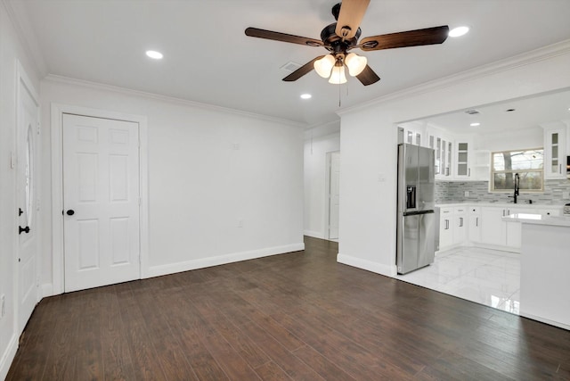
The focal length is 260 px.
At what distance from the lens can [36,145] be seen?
3.01 m

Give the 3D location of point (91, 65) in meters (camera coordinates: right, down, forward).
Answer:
(-2.12, -1.37, 2.91)

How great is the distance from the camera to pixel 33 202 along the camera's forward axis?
284 centimetres

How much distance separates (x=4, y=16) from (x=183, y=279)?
316 centimetres

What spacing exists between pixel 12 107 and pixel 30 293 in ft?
6.05

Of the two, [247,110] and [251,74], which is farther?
[247,110]

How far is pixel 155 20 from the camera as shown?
2.13m

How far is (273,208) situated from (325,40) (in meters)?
3.51

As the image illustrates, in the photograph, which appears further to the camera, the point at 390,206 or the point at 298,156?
the point at 298,156

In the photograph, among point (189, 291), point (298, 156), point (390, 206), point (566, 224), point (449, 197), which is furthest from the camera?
point (449, 197)

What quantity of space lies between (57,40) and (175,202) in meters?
2.27

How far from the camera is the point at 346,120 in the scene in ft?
14.9

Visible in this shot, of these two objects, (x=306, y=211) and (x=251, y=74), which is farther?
(x=306, y=211)

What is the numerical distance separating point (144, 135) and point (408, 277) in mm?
4319

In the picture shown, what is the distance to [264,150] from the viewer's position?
16.4 ft

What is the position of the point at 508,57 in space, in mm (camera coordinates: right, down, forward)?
(2243, -1334, 2664)

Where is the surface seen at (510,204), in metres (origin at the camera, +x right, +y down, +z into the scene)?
(4.59, 0.29, 5.39)

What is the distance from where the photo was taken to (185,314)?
2.74 meters

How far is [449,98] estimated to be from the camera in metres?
3.23

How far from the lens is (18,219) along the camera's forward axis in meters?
2.19

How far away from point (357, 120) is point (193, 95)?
259 cm

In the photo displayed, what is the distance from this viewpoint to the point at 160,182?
3910mm

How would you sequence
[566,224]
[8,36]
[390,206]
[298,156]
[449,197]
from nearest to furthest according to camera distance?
1. [8,36]
2. [566,224]
3. [390,206]
4. [298,156]
5. [449,197]
